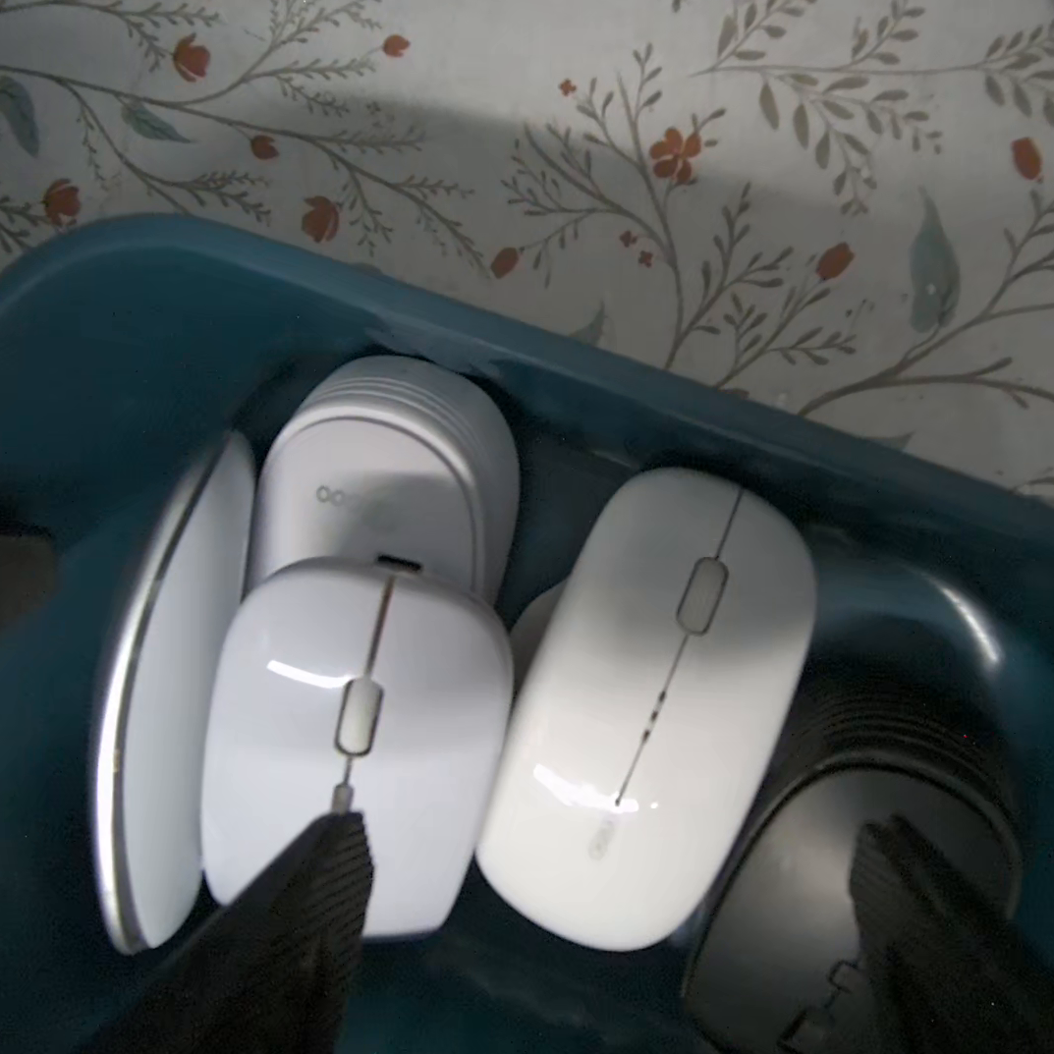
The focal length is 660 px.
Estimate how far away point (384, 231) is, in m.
0.18
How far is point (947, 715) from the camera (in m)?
0.15
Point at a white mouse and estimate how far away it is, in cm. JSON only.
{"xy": [669, 655], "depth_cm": 13.2}
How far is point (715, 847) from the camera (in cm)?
13.5
